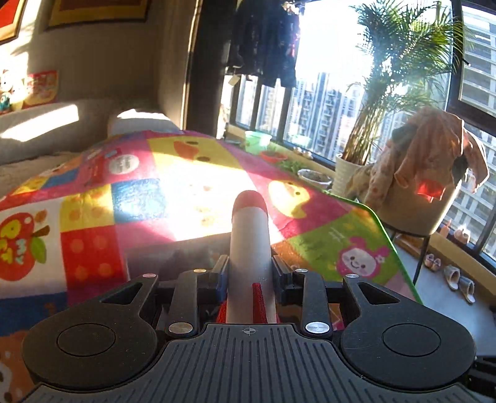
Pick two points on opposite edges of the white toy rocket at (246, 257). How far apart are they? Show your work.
Real size ≈ 2.4 cm
Edges: (229, 257), (272, 257)
Size in pixels = 272 − 229 = 43 px
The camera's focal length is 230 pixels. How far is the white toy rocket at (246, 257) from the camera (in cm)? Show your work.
Distance = focal length × real size ÷ size in pixels = 230 × 2.4 ÷ 43 = 12.8 cm
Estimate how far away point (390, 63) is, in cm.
131.2
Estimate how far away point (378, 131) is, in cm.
160.5
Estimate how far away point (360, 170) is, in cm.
111.5
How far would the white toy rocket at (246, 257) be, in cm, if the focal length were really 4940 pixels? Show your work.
Distance = focal length × real size ÷ size in pixels = 4940 × 2.4 ÷ 43 = 275.7 cm
